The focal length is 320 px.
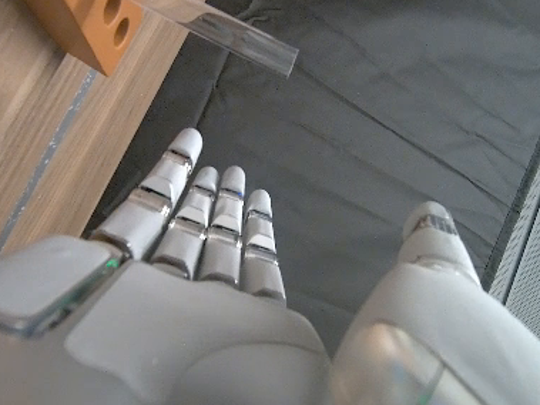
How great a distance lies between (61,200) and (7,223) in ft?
0.32

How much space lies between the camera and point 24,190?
27.5 centimetres

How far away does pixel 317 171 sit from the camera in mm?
650

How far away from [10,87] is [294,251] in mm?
519

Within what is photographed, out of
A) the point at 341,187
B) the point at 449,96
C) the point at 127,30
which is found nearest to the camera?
the point at 127,30

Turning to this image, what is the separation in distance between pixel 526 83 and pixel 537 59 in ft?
0.21

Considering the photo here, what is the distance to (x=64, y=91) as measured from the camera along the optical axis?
263 millimetres

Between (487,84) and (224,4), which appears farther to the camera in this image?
(487,84)

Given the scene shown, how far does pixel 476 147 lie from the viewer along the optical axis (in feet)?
2.49

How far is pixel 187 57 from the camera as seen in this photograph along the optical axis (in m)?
0.57

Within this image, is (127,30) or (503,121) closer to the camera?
(127,30)

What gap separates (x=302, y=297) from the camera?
25.70 inches

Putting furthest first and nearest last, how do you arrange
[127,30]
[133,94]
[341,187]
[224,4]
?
[341,187]
[224,4]
[133,94]
[127,30]

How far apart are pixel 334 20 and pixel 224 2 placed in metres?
0.22

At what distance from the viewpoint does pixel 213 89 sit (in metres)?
0.59

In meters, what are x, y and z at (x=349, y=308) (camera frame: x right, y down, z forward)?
(0.172, 0.212, 0.684)

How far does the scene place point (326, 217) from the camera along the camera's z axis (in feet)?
2.17

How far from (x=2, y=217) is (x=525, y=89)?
1.03 m

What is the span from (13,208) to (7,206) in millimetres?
11

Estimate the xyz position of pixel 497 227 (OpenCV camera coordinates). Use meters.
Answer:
(0.556, 0.057, 0.788)

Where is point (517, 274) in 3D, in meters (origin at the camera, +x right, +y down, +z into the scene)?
(1.061, 0.286, 1.383)

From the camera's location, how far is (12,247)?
303mm

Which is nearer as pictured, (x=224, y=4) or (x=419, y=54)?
(x=224, y=4)
